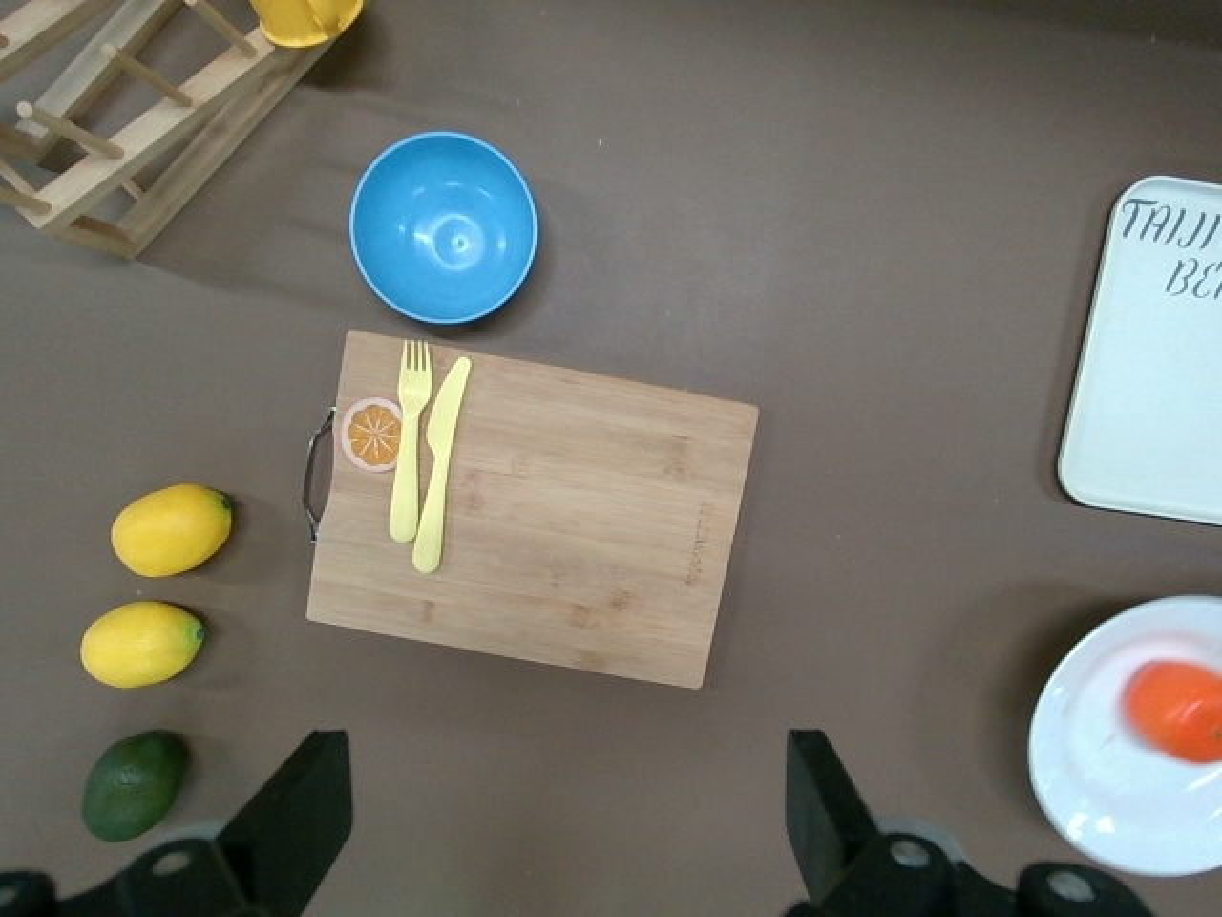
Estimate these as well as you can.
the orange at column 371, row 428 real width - 47 mm.
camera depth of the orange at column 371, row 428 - 581 mm.
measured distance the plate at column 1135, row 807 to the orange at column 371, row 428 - 722 mm.
